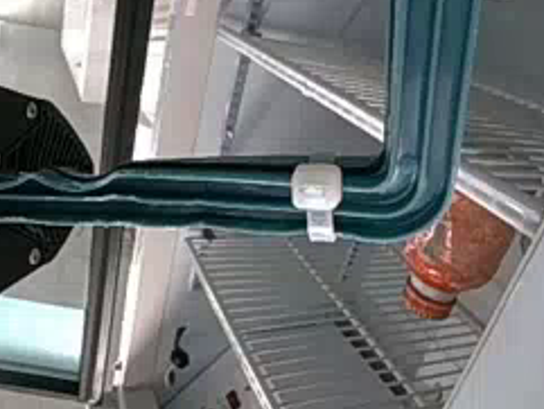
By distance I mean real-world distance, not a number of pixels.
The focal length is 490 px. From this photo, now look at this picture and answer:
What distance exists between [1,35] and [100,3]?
0.13 meters

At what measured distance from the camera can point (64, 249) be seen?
0.68 m

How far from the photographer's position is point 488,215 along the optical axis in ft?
1.05

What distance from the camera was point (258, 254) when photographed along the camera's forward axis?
2.356ft

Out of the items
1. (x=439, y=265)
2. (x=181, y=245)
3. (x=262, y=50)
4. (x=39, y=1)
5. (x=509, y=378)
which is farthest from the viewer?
(x=181, y=245)

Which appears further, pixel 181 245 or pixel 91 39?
pixel 181 245

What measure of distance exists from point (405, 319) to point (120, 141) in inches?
16.73

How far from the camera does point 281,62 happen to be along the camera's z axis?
409 millimetres

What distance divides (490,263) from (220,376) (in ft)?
1.77

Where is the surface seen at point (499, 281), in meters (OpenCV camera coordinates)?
(0.284, 0.096, 0.628)

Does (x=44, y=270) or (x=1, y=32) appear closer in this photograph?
(x=1, y=32)

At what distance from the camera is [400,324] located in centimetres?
63.7

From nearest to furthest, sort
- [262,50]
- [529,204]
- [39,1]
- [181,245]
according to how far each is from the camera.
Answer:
[529,204], [262,50], [39,1], [181,245]

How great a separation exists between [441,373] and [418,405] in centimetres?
6.1

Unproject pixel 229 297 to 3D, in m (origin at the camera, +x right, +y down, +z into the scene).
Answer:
(-0.056, 0.118, 0.623)

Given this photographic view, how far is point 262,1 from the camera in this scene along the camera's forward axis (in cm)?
56.5

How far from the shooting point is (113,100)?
0.56 m

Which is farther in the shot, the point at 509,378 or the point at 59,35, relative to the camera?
the point at 59,35

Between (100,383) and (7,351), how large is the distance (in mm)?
155

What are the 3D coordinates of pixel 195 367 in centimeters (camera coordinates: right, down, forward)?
(-12.2, 25.7, 77.2)

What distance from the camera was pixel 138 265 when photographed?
0.68m

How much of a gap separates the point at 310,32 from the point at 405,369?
0.42 meters

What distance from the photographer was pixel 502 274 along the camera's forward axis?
2.054ft
